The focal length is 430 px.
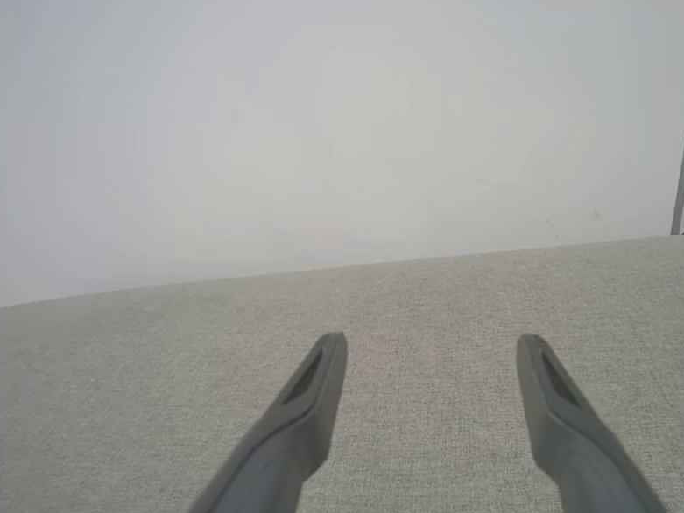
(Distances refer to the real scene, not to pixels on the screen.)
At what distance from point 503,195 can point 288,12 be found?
1.125ft

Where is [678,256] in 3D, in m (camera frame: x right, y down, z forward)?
(0.297, -0.004, 0.337)

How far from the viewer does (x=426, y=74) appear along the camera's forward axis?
54.6cm

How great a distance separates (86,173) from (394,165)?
1.418 feet

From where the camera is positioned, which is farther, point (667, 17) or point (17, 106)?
point (17, 106)

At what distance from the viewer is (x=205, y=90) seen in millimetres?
613

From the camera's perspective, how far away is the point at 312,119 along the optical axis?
595 mm

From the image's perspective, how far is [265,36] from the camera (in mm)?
575

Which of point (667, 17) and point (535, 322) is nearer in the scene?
point (535, 322)

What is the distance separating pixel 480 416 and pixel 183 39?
57.5 centimetres

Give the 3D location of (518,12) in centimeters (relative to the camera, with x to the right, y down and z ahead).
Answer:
(20.4, -28.5, 50.2)

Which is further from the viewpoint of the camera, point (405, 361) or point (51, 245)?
point (51, 245)

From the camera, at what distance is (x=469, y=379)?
0.27m

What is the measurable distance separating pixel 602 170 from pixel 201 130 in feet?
1.75

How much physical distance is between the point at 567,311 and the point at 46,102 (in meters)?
0.70

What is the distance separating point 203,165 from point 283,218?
123 mm

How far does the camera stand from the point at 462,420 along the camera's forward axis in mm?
237

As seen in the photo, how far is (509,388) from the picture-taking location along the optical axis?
250 millimetres

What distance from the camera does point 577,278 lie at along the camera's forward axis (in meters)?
0.35

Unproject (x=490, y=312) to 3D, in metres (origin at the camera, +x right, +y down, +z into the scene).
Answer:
(0.121, 0.045, 0.338)

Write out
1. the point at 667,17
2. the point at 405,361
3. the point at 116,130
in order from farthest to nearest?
the point at 116,130 > the point at 667,17 > the point at 405,361

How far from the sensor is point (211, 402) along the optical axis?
326mm

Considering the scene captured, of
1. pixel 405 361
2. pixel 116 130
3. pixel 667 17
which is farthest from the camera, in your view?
pixel 116 130
